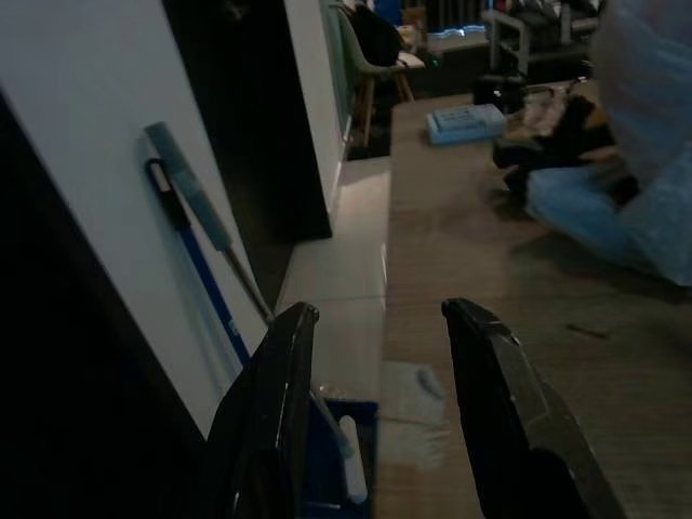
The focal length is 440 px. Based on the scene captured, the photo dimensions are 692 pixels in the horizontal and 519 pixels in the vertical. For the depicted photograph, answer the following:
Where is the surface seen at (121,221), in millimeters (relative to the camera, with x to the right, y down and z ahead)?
(-267, -42, 518)

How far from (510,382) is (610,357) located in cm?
17.5

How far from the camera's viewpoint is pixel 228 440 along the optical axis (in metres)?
0.067

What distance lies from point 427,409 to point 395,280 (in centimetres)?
10.9

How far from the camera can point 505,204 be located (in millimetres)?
367

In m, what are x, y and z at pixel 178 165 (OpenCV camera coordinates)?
(-0.228, -0.121, 0.591)

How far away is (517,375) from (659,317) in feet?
0.676

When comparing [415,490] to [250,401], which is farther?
[415,490]

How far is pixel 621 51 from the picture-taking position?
0.759ft

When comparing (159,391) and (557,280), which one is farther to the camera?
(159,391)

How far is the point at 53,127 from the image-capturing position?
42.9cm

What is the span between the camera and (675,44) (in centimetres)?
20.9

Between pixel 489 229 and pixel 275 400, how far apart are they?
29.2 cm

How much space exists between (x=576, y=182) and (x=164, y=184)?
0.505 metres

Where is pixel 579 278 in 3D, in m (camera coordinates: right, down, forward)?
(0.139, 0.013, 0.268)

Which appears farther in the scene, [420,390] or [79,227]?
[79,227]

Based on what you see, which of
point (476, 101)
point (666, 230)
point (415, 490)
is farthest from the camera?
point (476, 101)

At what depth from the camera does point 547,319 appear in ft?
0.796

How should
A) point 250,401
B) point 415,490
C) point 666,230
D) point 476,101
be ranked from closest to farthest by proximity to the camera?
point 250,401, point 415,490, point 666,230, point 476,101

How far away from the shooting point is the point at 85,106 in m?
0.475

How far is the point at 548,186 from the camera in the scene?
0.295 metres

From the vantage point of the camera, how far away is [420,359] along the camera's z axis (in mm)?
233

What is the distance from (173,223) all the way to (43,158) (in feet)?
0.694
